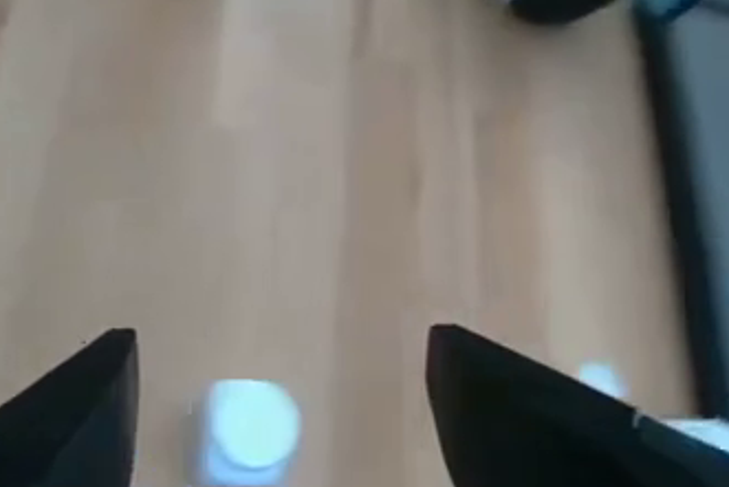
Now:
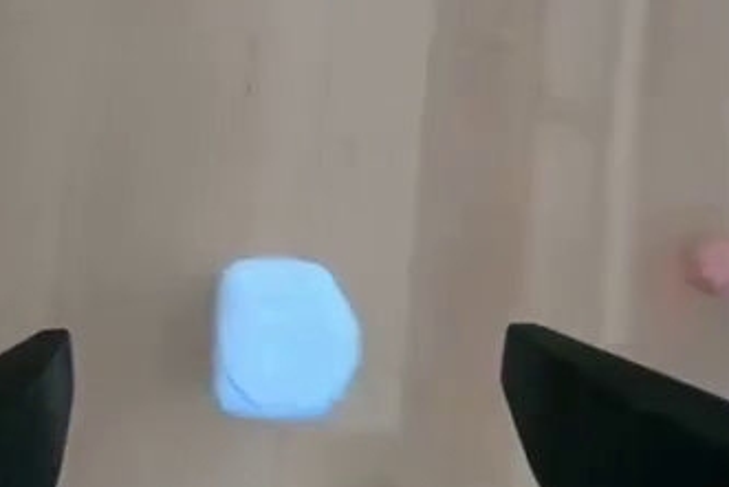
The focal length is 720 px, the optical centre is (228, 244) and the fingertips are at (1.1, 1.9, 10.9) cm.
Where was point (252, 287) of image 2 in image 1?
[235, 386]
